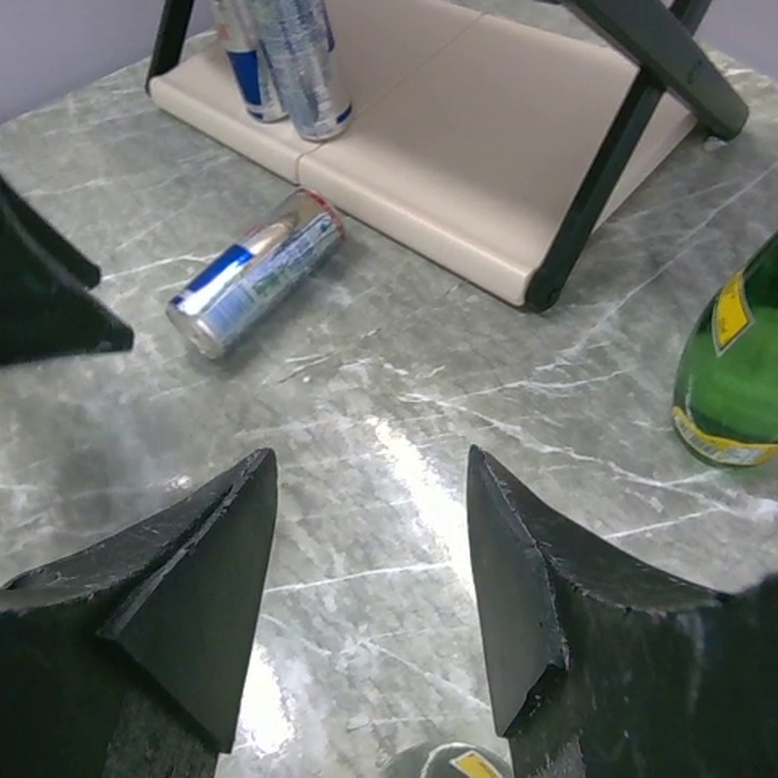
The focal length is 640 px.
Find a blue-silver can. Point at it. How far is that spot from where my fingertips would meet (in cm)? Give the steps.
Where the fingertips would meet: pixel (368, 464), depth ≈ 14.9 cm
Blue-silver can: pixel (294, 31), depth ≈ 45.5 cm
Forward = object depth - fingertip depth = 45.5 - 14.9 = 30.6 cm
Right of the fingertips ≈ -6.5 cm
Down from the fingertips ≈ -27.3 cm
Distance = √(forward² + right² + down²) = √(30.6² + (-6.5)² + (-27.3)²) = 41.5 cm
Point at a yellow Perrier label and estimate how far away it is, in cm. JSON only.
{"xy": [733, 316], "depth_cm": 27.5}
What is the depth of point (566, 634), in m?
0.06
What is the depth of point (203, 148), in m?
0.60
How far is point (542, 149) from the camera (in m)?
0.48
